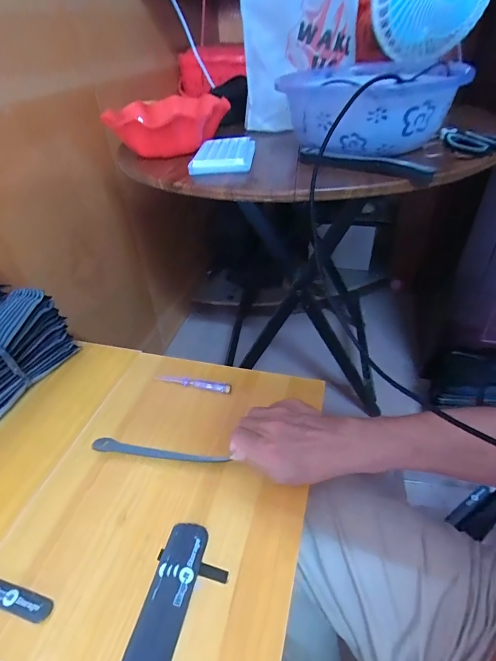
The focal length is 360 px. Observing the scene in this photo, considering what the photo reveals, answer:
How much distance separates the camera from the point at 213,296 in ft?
4.91

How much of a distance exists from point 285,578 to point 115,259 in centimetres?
130.9

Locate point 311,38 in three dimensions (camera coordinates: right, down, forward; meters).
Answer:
(0.107, -0.490, 0.613)

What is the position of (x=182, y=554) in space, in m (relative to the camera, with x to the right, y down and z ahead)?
(-0.064, 0.219, 0.356)

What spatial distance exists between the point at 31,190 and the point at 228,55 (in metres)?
0.87

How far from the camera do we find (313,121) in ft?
1.83

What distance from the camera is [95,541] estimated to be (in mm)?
379

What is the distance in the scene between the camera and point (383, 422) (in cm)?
39.7

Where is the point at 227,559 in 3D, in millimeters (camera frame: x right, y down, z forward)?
(-20, 223, 355)

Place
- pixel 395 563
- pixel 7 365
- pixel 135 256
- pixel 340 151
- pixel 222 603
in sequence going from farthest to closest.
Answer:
pixel 135 256 → pixel 340 151 → pixel 7 365 → pixel 395 563 → pixel 222 603

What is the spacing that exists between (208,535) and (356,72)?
83.3cm

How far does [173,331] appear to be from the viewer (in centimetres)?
158.6

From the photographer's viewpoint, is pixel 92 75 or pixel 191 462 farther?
pixel 92 75

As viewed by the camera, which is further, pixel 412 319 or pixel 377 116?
pixel 412 319

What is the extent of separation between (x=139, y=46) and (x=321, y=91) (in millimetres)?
1119

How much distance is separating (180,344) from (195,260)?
1.387 feet

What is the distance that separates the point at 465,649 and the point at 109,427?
453mm

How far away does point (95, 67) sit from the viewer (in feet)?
4.81

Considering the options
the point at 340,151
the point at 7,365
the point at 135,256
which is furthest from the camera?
the point at 135,256

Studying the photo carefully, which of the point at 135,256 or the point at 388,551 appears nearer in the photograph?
the point at 388,551

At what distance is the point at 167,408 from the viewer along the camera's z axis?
517mm

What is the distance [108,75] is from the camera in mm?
1478

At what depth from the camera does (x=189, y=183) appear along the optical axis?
1.767 feet
